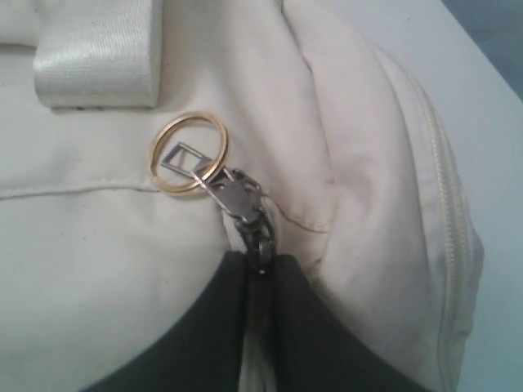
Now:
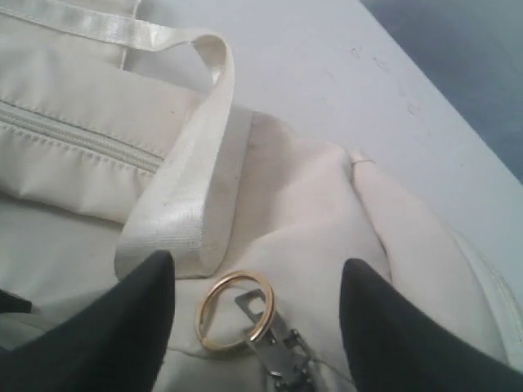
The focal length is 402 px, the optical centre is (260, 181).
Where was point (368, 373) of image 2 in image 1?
on the gripper
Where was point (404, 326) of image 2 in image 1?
on the gripper
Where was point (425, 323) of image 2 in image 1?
on the gripper
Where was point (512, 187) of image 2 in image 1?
[452, 38]
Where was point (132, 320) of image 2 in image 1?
on the gripper
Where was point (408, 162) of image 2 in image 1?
[344, 16]
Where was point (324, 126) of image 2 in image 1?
out of view
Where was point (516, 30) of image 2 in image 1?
out of view
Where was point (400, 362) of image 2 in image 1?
on the gripper
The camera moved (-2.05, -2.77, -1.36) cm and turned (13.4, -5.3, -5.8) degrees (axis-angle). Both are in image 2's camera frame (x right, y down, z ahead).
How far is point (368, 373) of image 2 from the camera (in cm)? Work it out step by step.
In image 1: it moves with the camera, so can't triangulate
Depth ≈ 9.6 cm
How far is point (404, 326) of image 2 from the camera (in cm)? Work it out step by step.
In image 1: it moves with the camera, so can't triangulate
Depth ≈ 8.2 cm
